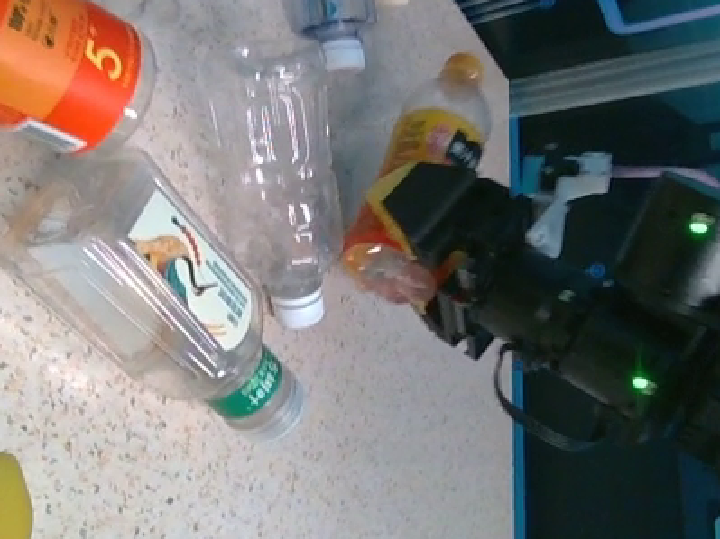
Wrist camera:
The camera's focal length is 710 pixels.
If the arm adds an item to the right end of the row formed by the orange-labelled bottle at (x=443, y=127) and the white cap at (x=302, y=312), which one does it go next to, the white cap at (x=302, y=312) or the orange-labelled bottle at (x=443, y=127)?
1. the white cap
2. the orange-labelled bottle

2

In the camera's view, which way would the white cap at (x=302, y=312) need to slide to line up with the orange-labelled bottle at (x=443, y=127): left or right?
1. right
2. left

1

